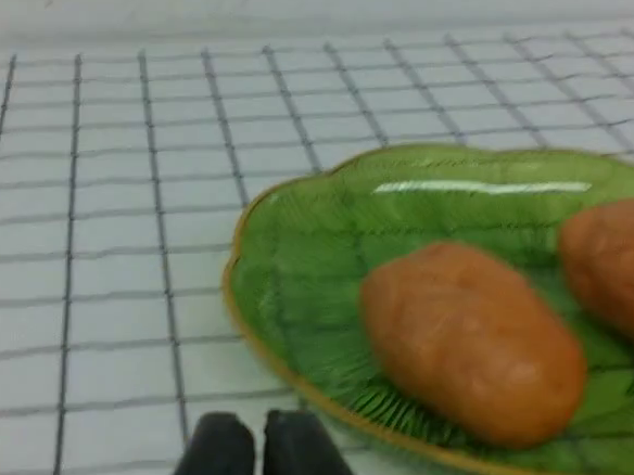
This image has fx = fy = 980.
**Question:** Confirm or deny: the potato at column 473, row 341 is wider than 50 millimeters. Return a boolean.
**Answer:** True

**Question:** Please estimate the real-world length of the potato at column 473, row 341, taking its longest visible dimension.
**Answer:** 87 millimeters

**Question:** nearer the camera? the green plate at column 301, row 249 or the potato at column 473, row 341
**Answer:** The potato

